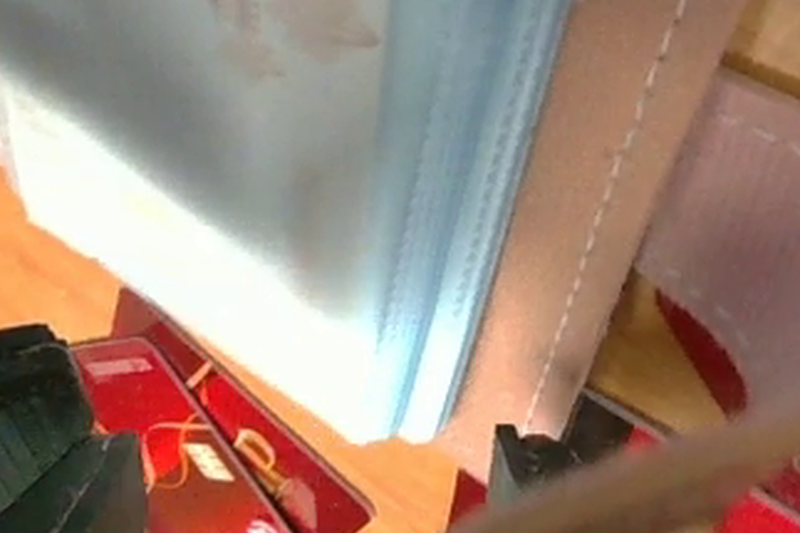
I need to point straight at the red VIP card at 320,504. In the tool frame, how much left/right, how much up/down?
0.1 cm right, 4.9 cm down
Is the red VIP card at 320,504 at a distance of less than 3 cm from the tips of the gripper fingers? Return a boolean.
False
